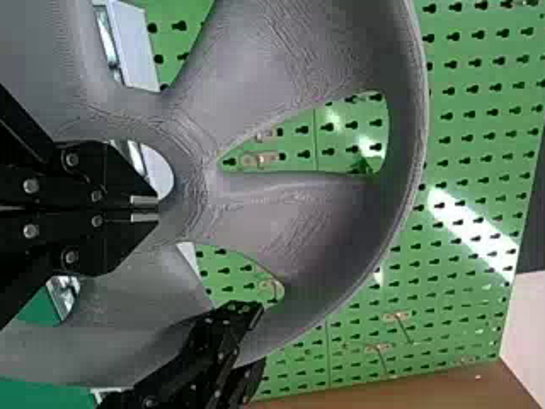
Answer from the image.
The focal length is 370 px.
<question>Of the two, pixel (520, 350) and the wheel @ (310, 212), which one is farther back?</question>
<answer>pixel (520, 350)</answer>
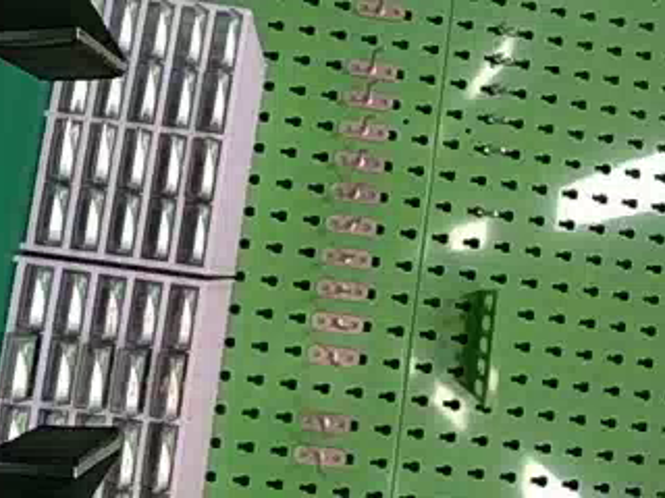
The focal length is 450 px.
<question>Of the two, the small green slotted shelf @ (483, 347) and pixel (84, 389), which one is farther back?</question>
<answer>small green slotted shelf @ (483, 347)</answer>
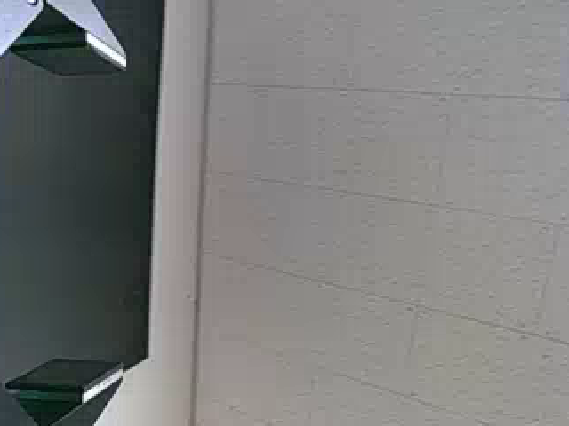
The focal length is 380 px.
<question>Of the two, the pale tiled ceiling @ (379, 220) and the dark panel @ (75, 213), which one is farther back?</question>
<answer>pale tiled ceiling</answer>
